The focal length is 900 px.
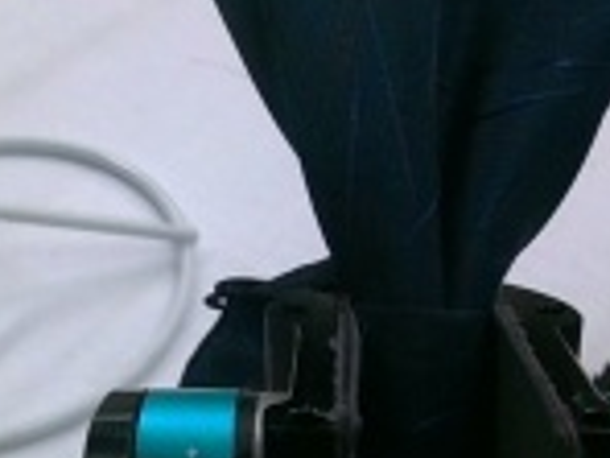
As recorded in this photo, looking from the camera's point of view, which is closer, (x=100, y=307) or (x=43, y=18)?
(x=100, y=307)

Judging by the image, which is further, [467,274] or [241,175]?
[241,175]

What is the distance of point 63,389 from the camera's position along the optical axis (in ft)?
0.86

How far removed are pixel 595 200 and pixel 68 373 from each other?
202 millimetres

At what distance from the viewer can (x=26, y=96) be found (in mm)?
367

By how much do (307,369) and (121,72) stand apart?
317 mm

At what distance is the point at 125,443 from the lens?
0.276 feet

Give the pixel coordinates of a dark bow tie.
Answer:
[443,72]

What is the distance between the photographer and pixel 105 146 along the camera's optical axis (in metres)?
0.35

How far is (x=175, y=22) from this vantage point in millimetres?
413

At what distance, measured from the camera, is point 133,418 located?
85 millimetres

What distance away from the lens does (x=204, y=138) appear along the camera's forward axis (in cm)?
35.3

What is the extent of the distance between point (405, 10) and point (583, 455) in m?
0.05

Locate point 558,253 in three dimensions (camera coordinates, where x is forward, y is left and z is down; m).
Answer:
(0.316, -0.090, 0.009)

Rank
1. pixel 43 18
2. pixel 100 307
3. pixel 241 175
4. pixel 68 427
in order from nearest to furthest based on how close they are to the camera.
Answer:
pixel 68 427, pixel 100 307, pixel 241 175, pixel 43 18

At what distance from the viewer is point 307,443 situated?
0.08 metres

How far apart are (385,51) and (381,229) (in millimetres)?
18

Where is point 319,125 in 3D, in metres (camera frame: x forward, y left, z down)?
(0.096, -0.002, -0.011)
